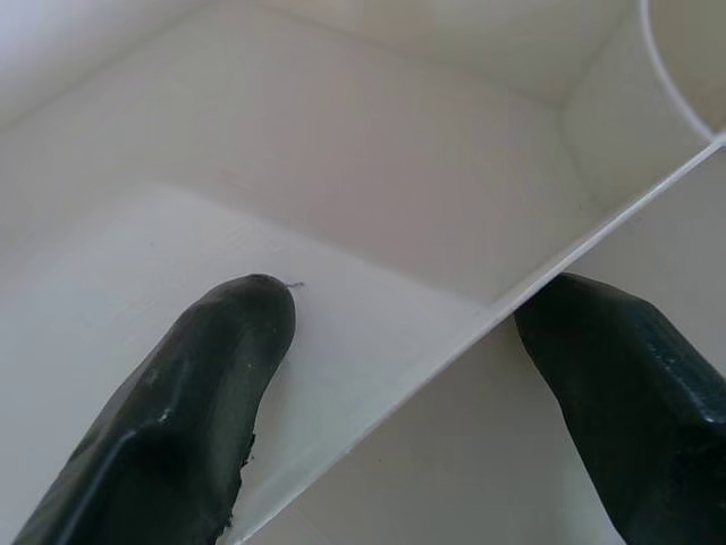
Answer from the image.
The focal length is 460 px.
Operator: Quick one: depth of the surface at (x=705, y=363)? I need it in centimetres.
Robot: 6.3 centimetres
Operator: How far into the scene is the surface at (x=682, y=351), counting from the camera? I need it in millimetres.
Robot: 65 millimetres
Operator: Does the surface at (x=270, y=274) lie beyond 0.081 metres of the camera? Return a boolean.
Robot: true
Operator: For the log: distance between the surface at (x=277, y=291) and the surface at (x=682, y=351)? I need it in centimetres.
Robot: 7.0 centimetres
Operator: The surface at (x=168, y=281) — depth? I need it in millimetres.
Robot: 120 millimetres
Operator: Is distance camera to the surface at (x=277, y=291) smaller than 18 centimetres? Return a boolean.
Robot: true
